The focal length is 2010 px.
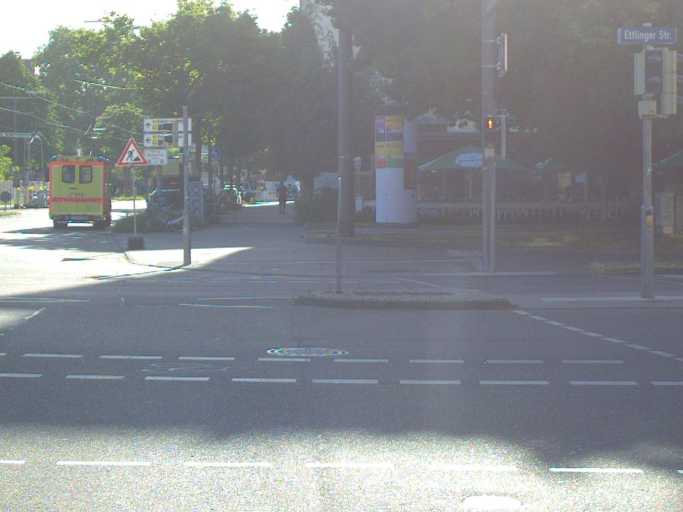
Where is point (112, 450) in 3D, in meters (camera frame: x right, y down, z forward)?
(-1.37, 1.16, 12.08)

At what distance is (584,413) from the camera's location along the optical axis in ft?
47.8

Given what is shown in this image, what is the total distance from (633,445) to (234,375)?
496 centimetres

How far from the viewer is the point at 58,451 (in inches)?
472

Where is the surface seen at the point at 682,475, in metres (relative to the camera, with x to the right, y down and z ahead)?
(1.94, 1.25, 11.53)

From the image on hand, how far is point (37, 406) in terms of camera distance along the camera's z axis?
47.2 feet

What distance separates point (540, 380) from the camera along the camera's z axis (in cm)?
1676

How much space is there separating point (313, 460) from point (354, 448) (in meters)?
0.51

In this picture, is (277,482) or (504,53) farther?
(504,53)

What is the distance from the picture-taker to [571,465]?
1187 cm

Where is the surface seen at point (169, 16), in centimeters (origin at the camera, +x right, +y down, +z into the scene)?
(-674, -932, 7837)

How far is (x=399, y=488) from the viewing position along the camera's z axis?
1071 centimetres

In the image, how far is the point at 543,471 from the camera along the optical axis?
455 inches

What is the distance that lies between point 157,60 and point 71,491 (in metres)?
66.4

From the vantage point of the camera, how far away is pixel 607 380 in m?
16.8

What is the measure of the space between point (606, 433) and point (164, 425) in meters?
2.96

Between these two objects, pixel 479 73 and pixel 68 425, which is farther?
pixel 479 73

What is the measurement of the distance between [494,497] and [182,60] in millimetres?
67180

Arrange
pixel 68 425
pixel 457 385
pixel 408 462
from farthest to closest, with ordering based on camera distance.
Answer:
pixel 457 385
pixel 68 425
pixel 408 462

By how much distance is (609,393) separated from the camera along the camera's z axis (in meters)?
15.9

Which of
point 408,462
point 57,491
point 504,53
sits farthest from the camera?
point 504,53

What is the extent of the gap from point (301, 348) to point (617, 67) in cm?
2616

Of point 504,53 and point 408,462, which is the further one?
point 504,53
